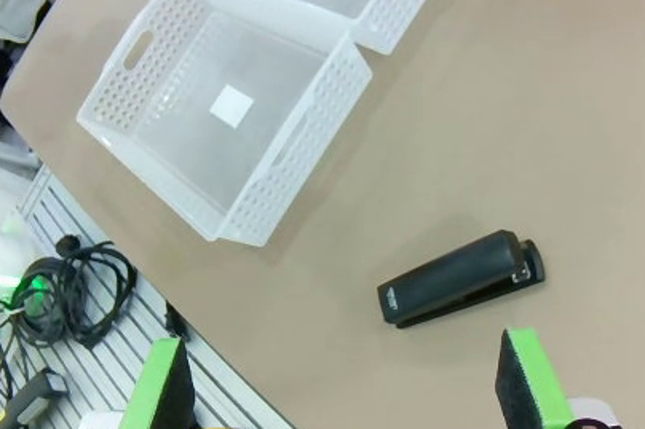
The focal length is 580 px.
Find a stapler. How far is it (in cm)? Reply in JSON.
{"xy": [459, 279], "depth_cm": 38.3}
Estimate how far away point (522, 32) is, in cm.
47.2
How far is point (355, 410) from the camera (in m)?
0.44
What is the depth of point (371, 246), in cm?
47.7
